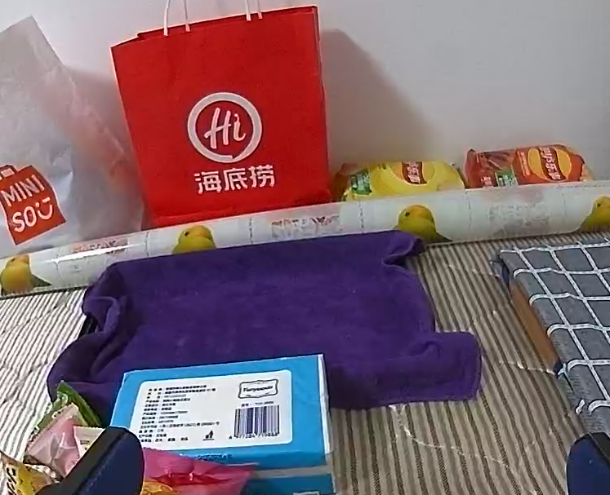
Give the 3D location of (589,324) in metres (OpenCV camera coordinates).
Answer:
(0.245, 0.064, 0.380)

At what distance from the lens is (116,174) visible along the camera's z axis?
0.604 meters

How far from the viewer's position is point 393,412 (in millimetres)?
380

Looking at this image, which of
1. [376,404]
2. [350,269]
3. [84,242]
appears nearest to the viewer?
[376,404]

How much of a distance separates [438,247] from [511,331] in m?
0.166

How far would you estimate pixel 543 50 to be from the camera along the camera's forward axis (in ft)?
2.044

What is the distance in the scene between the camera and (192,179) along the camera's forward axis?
59.1 cm

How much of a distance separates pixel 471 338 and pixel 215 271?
29.3 cm

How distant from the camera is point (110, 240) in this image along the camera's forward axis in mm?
571

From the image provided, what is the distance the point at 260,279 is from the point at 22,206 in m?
0.327

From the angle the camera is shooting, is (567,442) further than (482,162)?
No

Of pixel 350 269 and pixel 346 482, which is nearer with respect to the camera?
pixel 346 482

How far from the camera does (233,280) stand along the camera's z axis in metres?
0.551

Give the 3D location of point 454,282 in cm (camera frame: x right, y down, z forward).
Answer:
(16.0, 3.7, 52.2)

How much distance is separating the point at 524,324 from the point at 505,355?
4.9 cm

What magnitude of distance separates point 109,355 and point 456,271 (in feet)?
1.236

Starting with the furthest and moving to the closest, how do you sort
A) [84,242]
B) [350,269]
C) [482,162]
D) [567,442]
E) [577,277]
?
1. [482,162]
2. [84,242]
3. [350,269]
4. [577,277]
5. [567,442]

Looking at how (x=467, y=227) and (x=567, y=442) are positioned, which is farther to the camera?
(x=467, y=227)

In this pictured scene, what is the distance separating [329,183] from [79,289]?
342mm

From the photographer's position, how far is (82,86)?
64.6 centimetres

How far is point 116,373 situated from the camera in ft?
1.452

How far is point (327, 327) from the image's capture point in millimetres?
472

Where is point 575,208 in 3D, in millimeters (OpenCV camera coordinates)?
(325, -53, 547)
